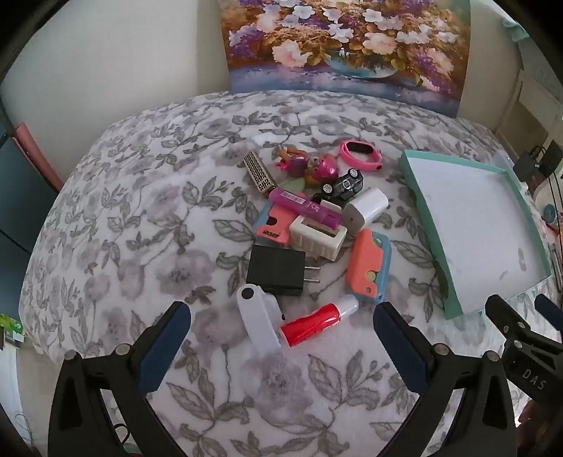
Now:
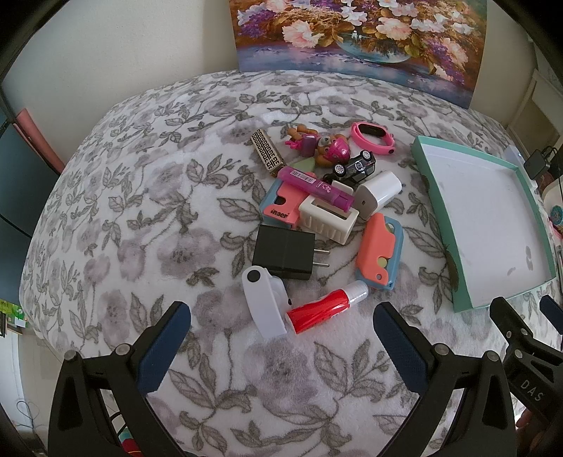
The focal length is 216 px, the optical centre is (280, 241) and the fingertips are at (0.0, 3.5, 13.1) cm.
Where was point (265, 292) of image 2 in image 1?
[258, 309]
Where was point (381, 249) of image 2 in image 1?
[370, 263]
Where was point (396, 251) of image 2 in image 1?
[385, 264]
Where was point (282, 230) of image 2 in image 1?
[274, 249]
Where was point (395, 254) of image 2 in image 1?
[384, 267]
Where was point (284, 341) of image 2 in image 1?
[279, 355]
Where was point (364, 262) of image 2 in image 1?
[353, 277]
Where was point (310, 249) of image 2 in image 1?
[301, 267]
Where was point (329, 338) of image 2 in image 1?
[322, 350]
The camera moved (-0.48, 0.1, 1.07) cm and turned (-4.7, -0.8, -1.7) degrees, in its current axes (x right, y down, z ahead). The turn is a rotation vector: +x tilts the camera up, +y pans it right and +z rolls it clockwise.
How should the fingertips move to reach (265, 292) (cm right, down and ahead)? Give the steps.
In image 1: (258, 309)
Lens distortion: small
Corrected for the turn = (258, 309) rotated by (4.7, 0.8, 1.7) degrees = (260, 289)
Parallax in x = 260 - 265 = -5 px, too small to triangulate
Depth ≈ 14.6 cm
Right of the camera = (x - centre x) × depth / focal length = (265 - 280) × 14.6 / 216 = -1.0 cm
Down from the camera = (y - centre y) × depth / focal length = (292 - 241) × 14.6 / 216 = 3.4 cm
From the fingertips = (right, down, depth) - fingertips = (-1.0, 3.4, 14.6) - (0.0, 3.5, 13.1) = (-1.0, -0.1, 1.5) cm
If I closed now, would that point be between the fingertips? maybe
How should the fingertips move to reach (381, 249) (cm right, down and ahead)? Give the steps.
In image 1: (370, 263)
Lens distortion: small
Corrected for the turn = (370, 263) rotated by (4.7, 0.8, 1.7) degrees = (373, 248)
Parallax in x = 373 - 381 = -8 px, too small to triangulate
Depth ≈ 18.3 cm
Right of the camera ≈ 9.3 cm
Down from the camera ≈ 0.7 cm
From the fingertips = (right, down, depth) - fingertips = (9.3, 0.7, 18.3) - (0.0, 3.5, 13.1) = (9.3, -2.8, 5.2) cm
If I closed now, would that point be between the fingertips? no
